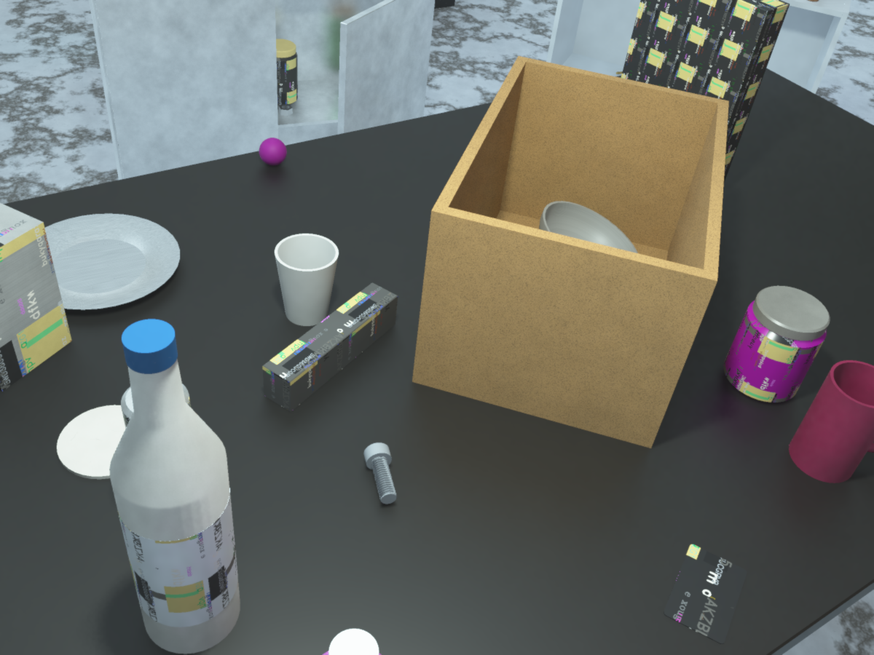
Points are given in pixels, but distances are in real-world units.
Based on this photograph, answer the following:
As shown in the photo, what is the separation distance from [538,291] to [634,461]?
211 mm

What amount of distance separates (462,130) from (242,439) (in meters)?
0.713

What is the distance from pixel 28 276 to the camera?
2.725 feet

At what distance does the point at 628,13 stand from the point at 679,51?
3.230 feet

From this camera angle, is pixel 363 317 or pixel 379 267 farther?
pixel 379 267

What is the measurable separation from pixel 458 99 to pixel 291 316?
2.496 meters

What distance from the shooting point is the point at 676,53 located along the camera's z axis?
3.844 ft

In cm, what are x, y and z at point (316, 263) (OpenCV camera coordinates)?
(-13.8, -7.4, 98.2)

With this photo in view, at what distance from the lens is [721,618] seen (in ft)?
2.441

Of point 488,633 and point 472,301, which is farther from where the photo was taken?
point 472,301

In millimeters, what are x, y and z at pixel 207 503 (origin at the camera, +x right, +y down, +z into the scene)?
(-153, 117, 572)

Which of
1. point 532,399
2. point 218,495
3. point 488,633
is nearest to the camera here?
point 218,495

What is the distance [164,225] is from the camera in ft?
3.595

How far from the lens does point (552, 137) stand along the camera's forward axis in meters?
1.107

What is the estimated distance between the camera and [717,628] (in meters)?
0.736

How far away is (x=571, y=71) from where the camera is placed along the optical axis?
3.434ft

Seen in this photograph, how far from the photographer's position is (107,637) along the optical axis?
26.67 inches
